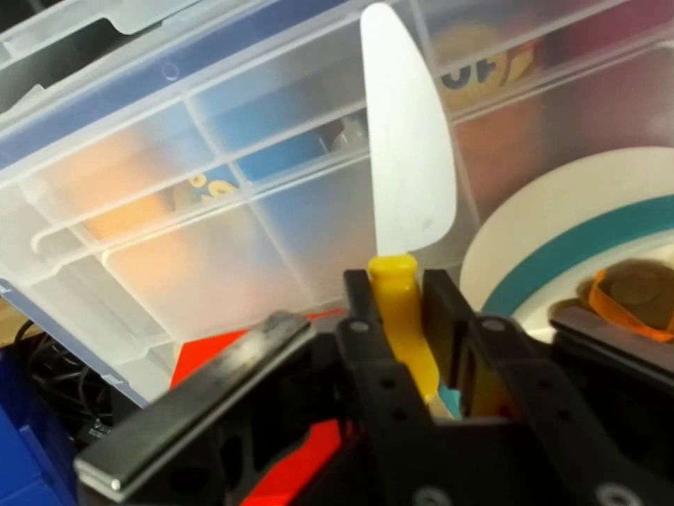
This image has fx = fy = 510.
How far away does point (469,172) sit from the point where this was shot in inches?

That's 8.5 inches.

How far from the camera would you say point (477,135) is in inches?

Maybe 8.1 inches.

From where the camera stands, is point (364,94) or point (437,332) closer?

Point (437,332) is closest.

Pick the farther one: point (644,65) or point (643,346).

Point (644,65), I'd say.

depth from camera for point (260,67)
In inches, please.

About 7.2 inches from the camera.

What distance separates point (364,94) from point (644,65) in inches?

Straight line: 4.0 inches.

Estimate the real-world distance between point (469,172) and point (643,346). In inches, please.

It comes to 4.5 inches.

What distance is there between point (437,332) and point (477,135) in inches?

Estimated: 3.6 inches.

